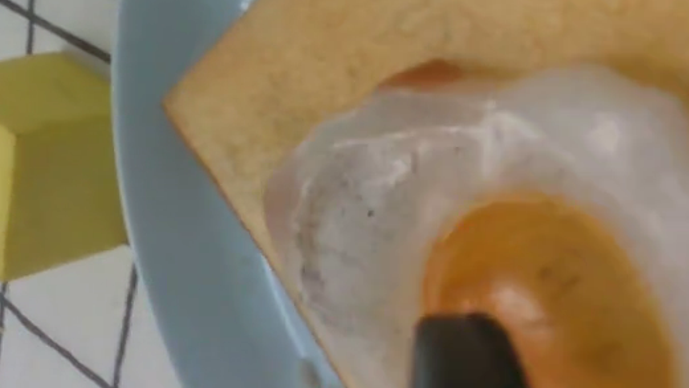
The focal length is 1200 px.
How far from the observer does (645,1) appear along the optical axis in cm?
15.5

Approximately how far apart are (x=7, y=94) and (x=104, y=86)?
0.84 inches

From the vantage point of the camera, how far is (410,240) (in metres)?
0.174

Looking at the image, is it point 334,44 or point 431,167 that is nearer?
point 431,167

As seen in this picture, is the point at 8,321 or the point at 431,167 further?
the point at 8,321

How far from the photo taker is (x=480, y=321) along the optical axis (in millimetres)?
113

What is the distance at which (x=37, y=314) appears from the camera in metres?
0.299

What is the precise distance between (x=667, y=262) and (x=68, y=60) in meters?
0.150

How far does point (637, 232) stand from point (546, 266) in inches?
0.48

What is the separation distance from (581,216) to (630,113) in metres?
0.014

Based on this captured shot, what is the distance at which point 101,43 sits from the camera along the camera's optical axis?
0.855 feet

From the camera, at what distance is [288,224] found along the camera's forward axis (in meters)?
0.193

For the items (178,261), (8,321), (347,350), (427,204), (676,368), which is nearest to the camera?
(676,368)

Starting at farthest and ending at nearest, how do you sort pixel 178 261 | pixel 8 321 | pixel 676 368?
pixel 8 321 > pixel 178 261 > pixel 676 368

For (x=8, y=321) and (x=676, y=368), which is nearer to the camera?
(x=676, y=368)

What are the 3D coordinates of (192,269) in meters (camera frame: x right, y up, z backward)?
(-0.029, -0.015, -0.232)

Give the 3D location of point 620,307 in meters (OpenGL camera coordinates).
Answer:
(0.033, -0.014, -0.153)

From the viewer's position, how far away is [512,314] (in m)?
0.160

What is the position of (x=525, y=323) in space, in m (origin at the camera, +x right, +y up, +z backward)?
(0.023, -0.016, -0.158)

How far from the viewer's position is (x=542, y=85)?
0.159 meters

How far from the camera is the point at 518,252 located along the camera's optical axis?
15.9cm

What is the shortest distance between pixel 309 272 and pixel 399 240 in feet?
0.068
